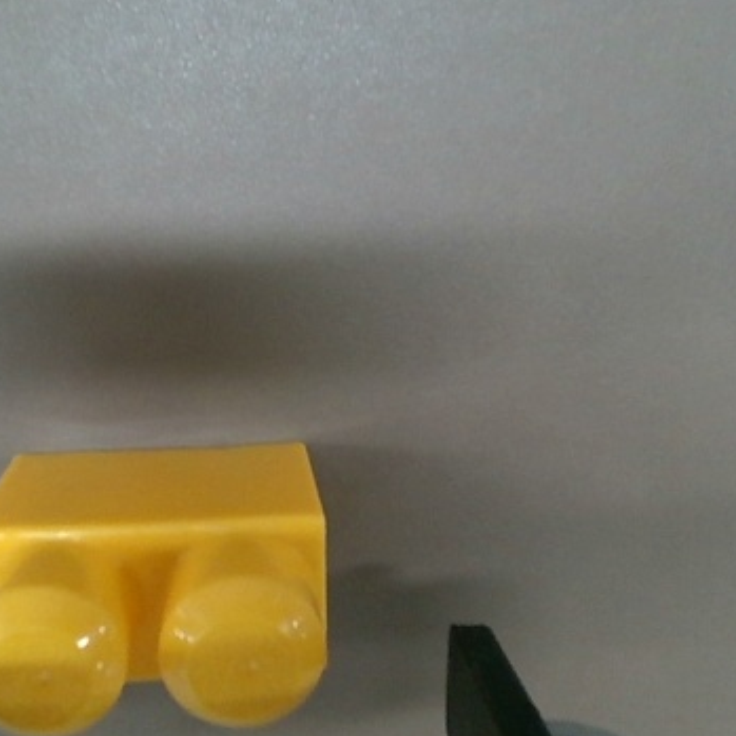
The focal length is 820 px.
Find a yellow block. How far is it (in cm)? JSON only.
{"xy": [140, 564], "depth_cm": 14.2}
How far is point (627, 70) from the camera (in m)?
0.16
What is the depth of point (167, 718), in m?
0.19
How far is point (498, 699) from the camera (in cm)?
12.2
